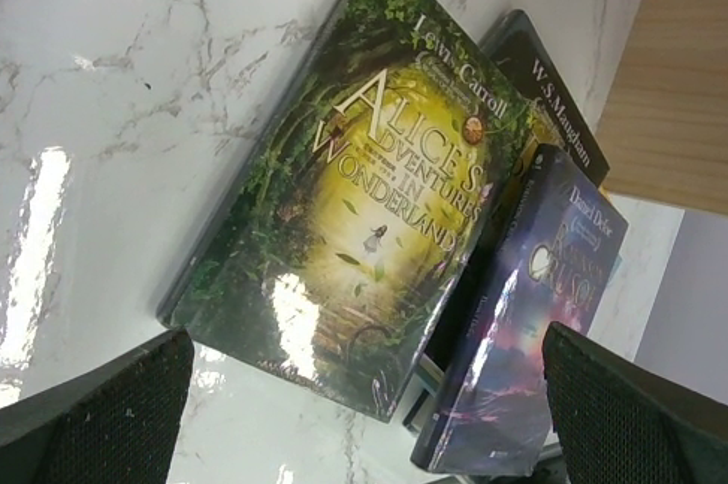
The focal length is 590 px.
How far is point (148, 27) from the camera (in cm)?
23.3
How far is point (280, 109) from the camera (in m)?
0.281
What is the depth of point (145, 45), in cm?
23.4
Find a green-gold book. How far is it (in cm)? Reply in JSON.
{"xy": [320, 275], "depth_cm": 30.2}
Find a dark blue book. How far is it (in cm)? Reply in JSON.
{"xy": [556, 254], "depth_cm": 39.3}
